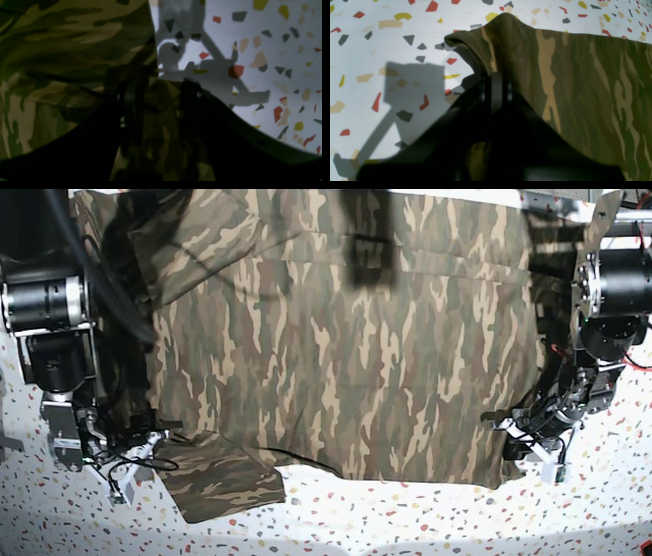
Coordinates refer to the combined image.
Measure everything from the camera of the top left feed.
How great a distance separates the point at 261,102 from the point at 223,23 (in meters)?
0.079

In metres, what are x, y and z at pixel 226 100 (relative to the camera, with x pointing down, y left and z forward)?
(0.009, -0.059, 0.123)

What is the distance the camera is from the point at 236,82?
12.1 centimetres

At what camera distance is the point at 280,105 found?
0.427 feet

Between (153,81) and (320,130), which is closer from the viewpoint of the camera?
(153,81)

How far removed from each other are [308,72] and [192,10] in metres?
0.125

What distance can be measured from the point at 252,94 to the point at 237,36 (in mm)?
53

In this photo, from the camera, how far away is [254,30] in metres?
0.114

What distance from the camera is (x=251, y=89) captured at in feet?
0.405

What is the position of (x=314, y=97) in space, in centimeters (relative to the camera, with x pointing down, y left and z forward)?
(0.7, -15.1, 13.3)

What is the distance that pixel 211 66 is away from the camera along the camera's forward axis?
0.116 m

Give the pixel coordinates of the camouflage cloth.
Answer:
[63,38]

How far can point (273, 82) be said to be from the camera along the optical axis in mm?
125

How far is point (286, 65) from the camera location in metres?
0.123

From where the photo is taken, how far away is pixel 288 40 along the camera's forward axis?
4.69 inches
